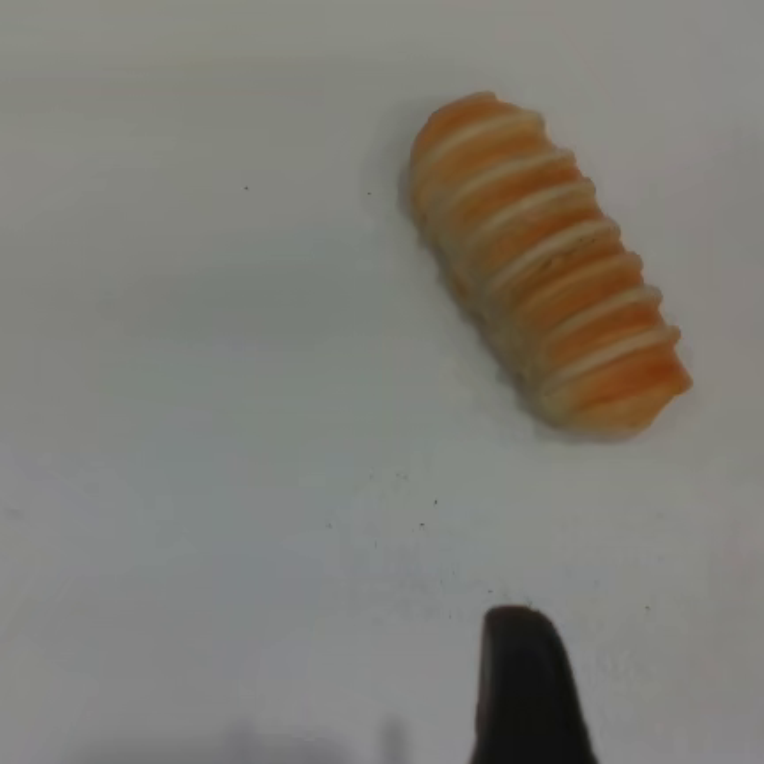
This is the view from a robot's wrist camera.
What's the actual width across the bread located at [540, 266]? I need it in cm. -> 6.4 centimetres.
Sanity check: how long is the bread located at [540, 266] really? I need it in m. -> 0.147 metres.
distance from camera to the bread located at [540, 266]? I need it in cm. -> 40.0 centimetres.
